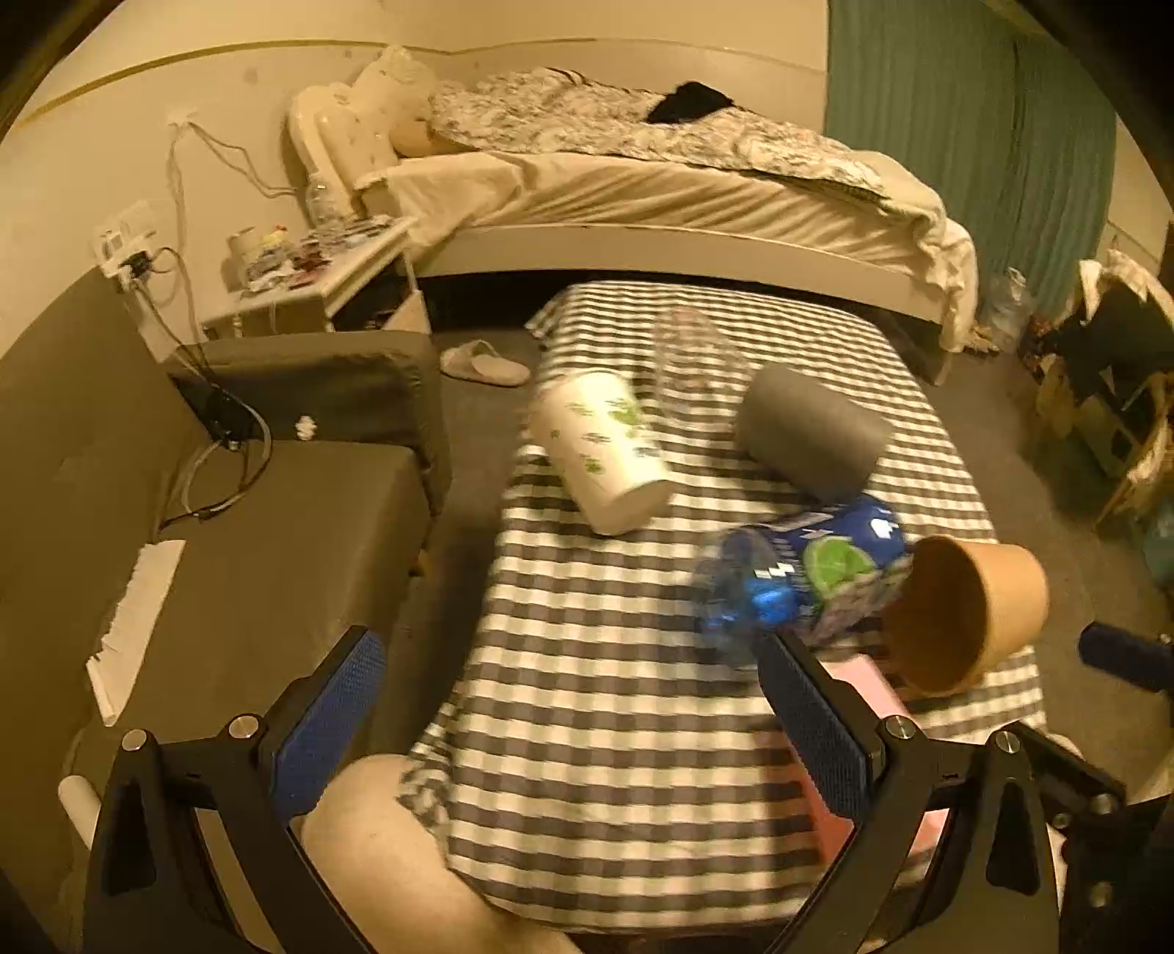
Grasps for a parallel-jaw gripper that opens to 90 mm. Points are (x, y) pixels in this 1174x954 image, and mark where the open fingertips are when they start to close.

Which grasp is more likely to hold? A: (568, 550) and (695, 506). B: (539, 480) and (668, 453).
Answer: B

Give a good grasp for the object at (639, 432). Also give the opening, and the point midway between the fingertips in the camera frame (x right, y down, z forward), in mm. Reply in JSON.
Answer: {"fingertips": [[539, 470], [660, 437]], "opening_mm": 77, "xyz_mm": [19, -29, 266]}

